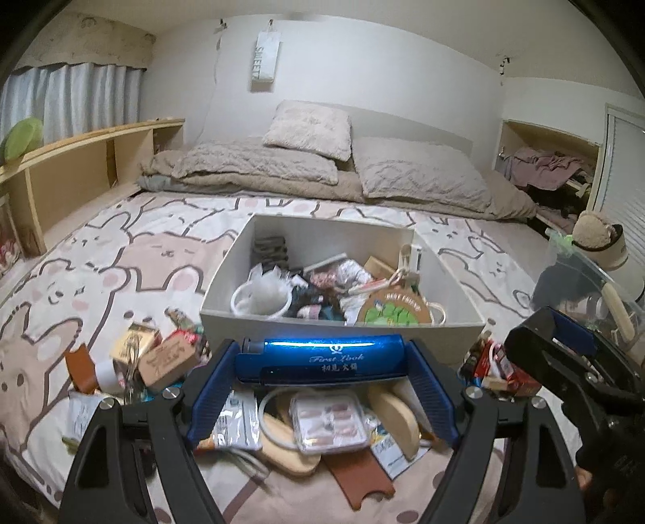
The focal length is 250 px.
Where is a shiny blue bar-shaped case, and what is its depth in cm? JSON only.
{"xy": [323, 357], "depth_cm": 10.4}
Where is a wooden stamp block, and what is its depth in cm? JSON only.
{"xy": [167, 361], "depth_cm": 22.9}
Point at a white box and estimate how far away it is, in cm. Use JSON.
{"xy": [282, 327], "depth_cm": 21.4}
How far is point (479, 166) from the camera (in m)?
1.260
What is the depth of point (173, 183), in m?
0.803
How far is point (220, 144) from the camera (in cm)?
85.1
